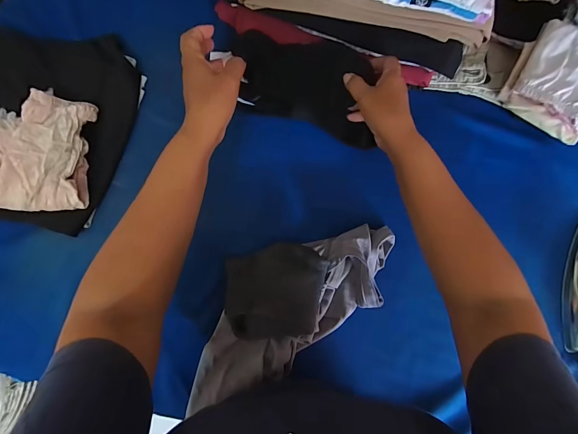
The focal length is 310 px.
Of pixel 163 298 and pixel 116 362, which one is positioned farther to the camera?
pixel 163 298

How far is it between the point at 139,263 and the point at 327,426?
0.723 feet

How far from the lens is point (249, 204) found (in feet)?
1.535

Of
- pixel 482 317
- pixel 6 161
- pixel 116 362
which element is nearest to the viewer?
pixel 116 362

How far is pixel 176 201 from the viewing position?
0.323 meters

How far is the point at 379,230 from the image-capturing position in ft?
1.459

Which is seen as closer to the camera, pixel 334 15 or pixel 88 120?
pixel 334 15

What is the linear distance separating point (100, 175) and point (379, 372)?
1.628ft

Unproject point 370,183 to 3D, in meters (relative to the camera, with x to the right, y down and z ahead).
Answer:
(0.125, -0.051, 0.460)

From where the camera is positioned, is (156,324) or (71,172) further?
(71,172)

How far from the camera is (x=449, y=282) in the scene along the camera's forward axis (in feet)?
1.054

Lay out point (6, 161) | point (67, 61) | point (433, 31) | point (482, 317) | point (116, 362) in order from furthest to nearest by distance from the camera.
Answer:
point (67, 61) → point (6, 161) → point (433, 31) → point (482, 317) → point (116, 362)

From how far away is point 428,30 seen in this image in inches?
14.93

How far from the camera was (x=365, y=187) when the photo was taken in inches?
18.21

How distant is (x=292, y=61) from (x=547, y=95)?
362 mm

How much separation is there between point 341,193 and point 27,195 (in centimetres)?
43.1

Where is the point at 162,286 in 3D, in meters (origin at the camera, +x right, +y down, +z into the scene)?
(-0.124, 0.069, 0.312)

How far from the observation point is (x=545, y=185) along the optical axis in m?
0.462

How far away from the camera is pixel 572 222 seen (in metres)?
0.458

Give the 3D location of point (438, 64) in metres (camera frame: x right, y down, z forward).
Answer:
(0.208, -0.211, 0.414)

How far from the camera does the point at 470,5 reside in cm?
34.1

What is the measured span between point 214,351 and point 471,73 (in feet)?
1.837

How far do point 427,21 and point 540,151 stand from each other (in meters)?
0.272
